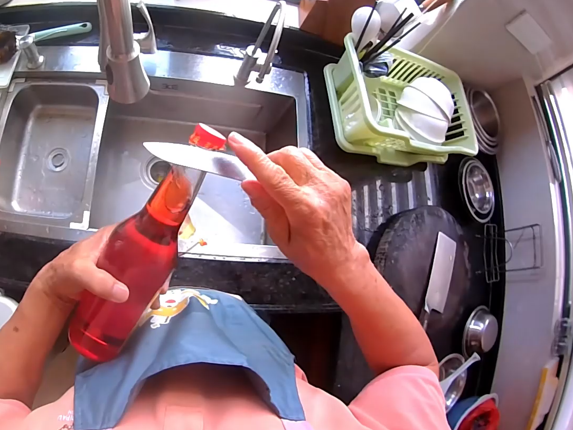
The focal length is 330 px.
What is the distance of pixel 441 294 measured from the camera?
0.758 m

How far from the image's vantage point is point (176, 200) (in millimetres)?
265

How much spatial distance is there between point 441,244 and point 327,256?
2.047 ft

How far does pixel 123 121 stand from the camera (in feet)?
2.575

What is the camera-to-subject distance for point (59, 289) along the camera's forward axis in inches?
10.52

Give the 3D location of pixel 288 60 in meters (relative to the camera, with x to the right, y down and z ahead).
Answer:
(0.019, -0.388, 0.764)

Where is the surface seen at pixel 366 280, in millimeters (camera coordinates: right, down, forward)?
(86, 67, 330)

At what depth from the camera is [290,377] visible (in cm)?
29.9

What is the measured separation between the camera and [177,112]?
0.791m

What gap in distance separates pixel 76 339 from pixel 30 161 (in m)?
0.569

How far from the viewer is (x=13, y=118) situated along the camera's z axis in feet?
1.864

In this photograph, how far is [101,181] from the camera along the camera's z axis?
2.689 feet

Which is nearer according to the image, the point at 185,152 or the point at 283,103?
the point at 185,152

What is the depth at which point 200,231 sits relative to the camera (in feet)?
2.749

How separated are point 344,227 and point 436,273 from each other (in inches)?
22.95

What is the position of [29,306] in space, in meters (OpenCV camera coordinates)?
(-0.274, 0.109, 0.264)

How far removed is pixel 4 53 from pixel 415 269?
3.588 feet

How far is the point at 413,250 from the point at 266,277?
0.364m

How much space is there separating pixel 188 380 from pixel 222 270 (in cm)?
37.2
